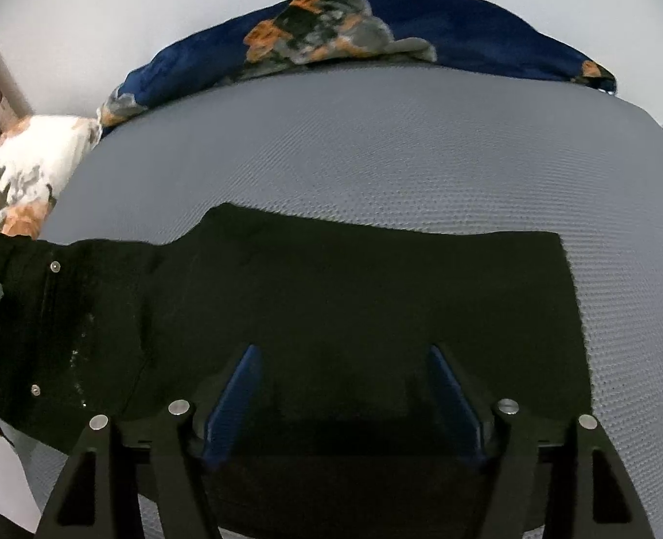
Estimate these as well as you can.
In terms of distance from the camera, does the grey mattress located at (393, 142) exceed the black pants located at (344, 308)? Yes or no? Yes.
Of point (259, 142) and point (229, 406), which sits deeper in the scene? Point (259, 142).
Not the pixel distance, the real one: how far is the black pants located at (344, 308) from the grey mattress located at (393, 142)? 178 millimeters.
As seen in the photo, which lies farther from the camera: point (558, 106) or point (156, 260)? Point (558, 106).
